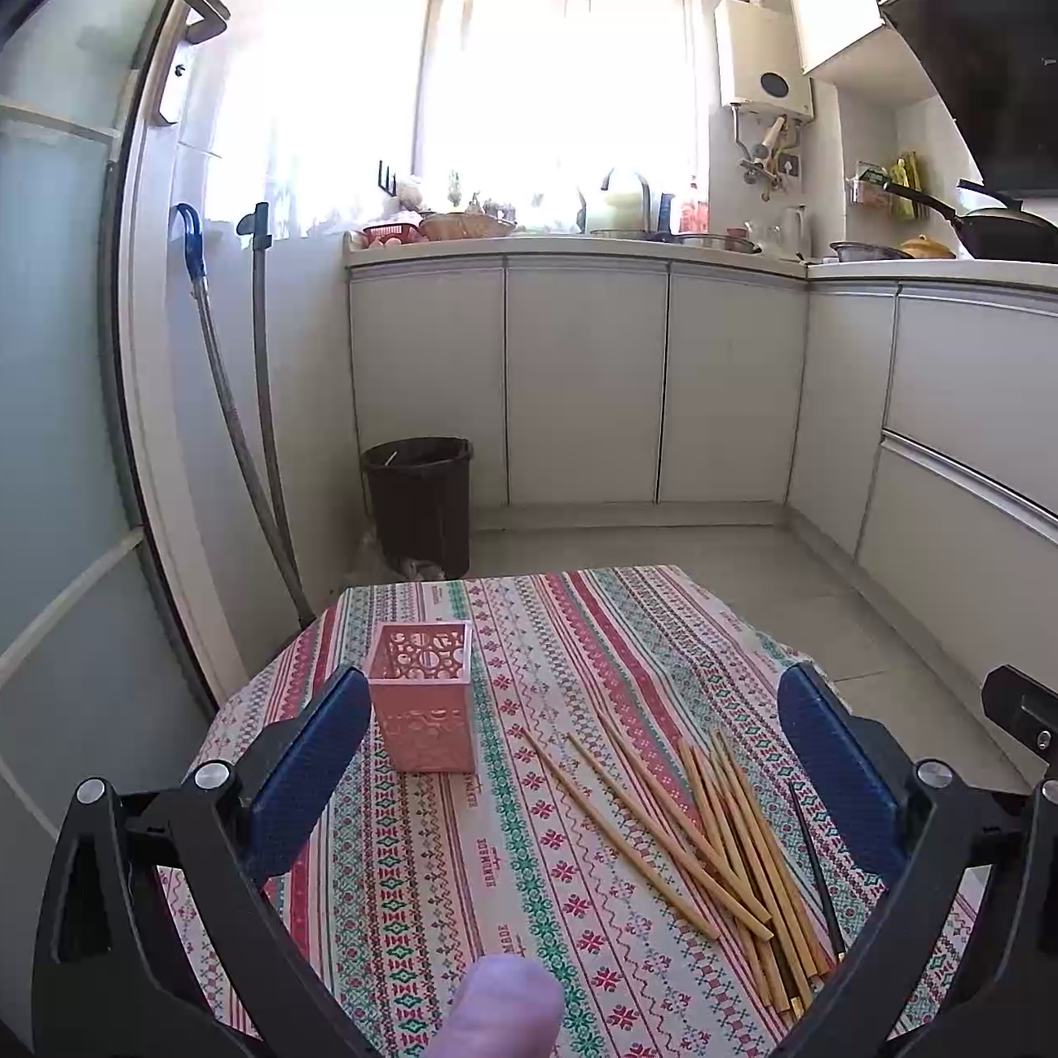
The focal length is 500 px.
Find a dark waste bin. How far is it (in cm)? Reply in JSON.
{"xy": [416, 478], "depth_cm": 100.0}
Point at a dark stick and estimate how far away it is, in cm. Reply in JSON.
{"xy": [819, 879], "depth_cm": 25.5}
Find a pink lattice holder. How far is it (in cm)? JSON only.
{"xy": [434, 725], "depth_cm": 33.6}
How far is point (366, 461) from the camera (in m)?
1.038
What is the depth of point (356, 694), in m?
0.101
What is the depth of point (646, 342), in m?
1.202
